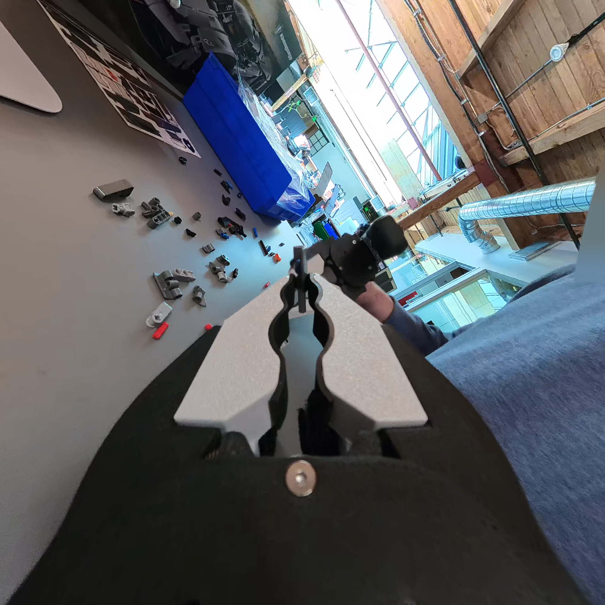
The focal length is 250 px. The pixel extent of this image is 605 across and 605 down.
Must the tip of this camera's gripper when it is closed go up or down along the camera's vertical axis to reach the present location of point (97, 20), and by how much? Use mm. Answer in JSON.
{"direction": "up", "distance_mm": 401}

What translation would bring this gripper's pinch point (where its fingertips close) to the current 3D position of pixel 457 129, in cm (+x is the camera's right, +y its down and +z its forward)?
(211.3, -234.3, 331.9)

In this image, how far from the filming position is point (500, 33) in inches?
107.06

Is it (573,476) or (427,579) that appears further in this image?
(573,476)

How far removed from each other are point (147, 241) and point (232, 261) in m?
0.120

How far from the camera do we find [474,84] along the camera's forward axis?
3.293 meters

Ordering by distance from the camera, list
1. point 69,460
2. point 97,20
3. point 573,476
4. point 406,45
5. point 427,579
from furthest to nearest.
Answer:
1. point 406,45
2. point 97,20
3. point 573,476
4. point 69,460
5. point 427,579

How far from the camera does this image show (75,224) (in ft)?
0.557

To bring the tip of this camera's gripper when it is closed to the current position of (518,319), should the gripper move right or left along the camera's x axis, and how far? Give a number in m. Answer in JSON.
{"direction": "right", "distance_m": 0.232}

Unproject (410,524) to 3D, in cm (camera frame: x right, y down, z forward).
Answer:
(1.8, 3.8, 4.3)

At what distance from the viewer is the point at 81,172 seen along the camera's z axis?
199mm

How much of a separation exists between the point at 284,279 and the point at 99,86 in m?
0.356

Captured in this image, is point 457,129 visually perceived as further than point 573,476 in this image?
Yes

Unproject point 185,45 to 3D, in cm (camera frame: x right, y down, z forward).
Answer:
(-21.4, -47.1, 46.4)

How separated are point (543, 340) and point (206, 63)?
0.663 meters

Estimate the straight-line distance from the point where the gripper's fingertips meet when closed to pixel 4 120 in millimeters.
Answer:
223

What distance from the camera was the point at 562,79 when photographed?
8.041 ft

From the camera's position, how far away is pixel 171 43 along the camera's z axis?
45.3 cm

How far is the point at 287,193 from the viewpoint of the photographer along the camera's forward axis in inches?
23.26

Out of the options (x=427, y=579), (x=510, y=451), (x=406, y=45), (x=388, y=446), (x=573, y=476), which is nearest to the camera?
(x=427, y=579)

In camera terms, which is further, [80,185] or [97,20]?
[97,20]

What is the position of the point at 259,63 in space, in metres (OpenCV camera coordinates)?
(-0.096, -0.531, 0.563)

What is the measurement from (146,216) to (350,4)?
6.818 metres

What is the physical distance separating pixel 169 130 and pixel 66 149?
22.6cm

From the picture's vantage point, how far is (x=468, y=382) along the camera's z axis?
217 mm

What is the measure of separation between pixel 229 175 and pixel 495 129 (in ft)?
14.679

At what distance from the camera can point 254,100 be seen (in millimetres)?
514
